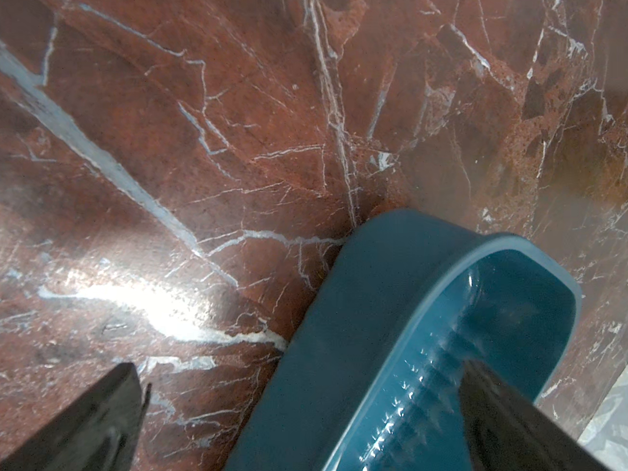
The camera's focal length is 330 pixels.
The shallow teal plastic storage box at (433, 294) lies to the gripper's right.
To be level with the shallow teal plastic storage box, the gripper must still advance 4 cm.
